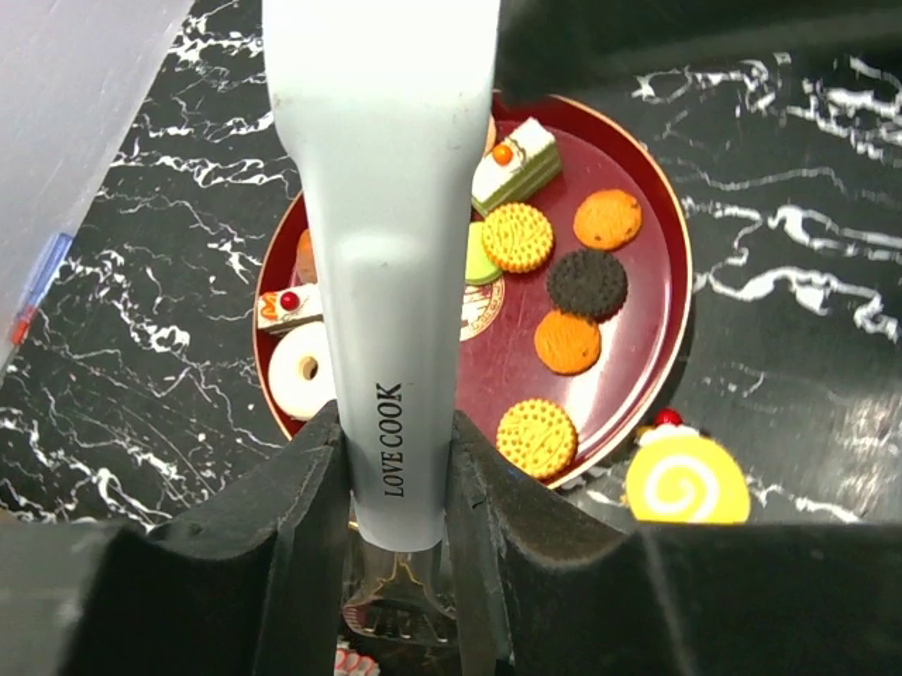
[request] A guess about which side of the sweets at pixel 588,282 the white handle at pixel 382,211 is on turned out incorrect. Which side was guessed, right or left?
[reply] right
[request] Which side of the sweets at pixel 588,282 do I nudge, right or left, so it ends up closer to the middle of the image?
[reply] right
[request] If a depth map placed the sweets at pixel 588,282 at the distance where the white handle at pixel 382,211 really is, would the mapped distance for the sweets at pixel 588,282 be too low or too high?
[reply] too low
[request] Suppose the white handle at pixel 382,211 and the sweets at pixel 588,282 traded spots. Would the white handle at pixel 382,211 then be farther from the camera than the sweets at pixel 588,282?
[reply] yes
